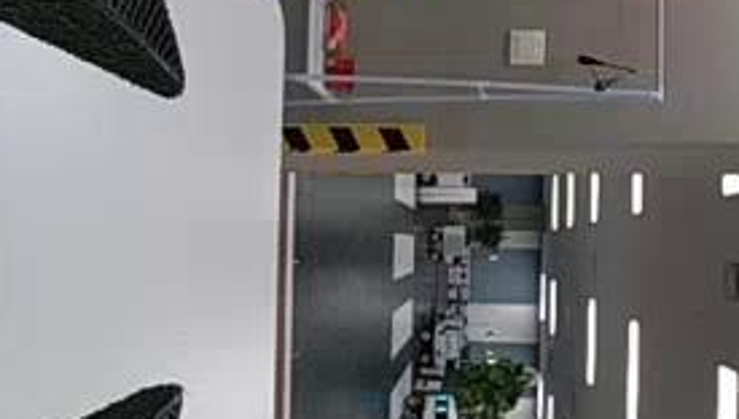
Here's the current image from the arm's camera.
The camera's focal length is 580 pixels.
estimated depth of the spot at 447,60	7 ft.
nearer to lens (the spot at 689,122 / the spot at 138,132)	The spot at 138,132.
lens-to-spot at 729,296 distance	12 ft.
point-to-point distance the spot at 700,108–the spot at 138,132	7 ft.
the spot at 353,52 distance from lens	7 ft.
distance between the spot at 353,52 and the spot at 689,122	4 ft.
